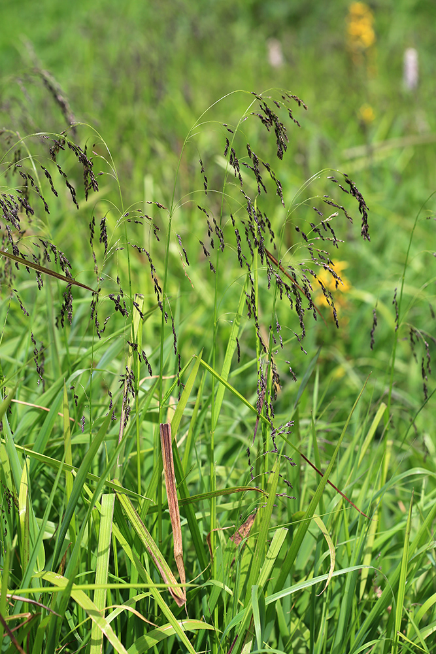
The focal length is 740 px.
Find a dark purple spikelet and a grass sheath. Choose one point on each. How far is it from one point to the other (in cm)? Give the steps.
Dark purple spikelet: pixel (395, 310), depth ≈ 87.3 cm
Grass sheath: pixel (172, 498), depth ≈ 74.7 cm
Gap in the image plane ≈ 32.3 cm
Depth gap = 87.3 - 74.7 = 12.6 cm
Straight-line distance = sqrt(gap in the image plane^2 + depth gap^2) = sqrt(32.3^2 + 12.6^2) = 34.7 cm
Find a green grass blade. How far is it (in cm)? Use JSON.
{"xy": [312, 507], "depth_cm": 78.0}
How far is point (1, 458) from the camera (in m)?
0.79
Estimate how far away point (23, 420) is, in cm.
96.3
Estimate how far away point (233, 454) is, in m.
1.15
